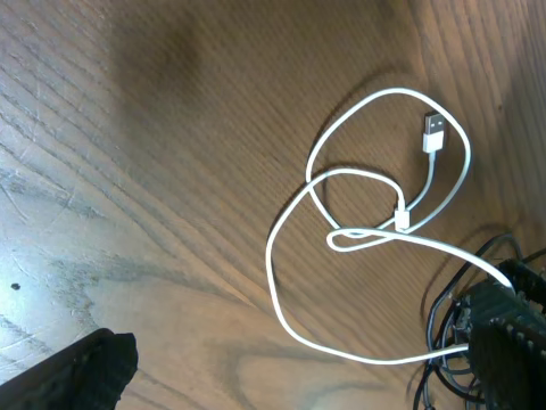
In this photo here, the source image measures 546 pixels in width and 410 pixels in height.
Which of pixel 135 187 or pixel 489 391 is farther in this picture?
pixel 135 187

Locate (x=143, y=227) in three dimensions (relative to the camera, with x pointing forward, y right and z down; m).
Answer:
(0.195, -0.066, 0.012)

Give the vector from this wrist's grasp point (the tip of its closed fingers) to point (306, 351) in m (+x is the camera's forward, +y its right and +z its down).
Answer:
(0.184, 0.021, 0.077)

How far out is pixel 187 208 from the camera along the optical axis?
201 mm

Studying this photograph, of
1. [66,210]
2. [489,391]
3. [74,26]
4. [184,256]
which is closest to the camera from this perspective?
[489,391]

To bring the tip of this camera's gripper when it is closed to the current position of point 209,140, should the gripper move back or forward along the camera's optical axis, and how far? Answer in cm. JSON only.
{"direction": "forward", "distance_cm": 9.7}

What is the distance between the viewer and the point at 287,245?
0.771 ft

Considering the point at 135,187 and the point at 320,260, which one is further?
the point at 320,260

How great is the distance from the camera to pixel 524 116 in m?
0.28

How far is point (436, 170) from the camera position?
10.38 inches

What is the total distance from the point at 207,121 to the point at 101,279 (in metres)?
0.10

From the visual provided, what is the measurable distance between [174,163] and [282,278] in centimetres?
10.4

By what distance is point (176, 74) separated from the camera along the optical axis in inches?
6.88

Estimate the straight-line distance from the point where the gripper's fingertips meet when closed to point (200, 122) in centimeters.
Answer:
12.6

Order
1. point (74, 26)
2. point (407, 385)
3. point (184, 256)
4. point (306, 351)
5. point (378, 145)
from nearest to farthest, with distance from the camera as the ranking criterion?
point (74, 26)
point (184, 256)
point (378, 145)
point (306, 351)
point (407, 385)

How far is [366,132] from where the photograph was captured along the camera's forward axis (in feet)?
0.75

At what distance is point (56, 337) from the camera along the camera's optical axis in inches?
7.80

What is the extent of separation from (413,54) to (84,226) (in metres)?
0.21

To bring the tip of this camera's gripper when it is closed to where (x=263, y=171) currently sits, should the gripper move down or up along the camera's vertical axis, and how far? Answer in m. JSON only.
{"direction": "up", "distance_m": 0.053}

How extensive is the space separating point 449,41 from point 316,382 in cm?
26.9

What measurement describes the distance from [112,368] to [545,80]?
34.4 cm

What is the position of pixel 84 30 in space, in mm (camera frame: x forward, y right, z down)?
(156, -77, -71)

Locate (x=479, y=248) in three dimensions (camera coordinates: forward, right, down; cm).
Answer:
(32.2, 18.7, 4.0)

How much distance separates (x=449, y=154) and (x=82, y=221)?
24.0 centimetres

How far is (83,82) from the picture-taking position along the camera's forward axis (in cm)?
16.2

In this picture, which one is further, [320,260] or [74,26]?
[320,260]

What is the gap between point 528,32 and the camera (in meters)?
0.25
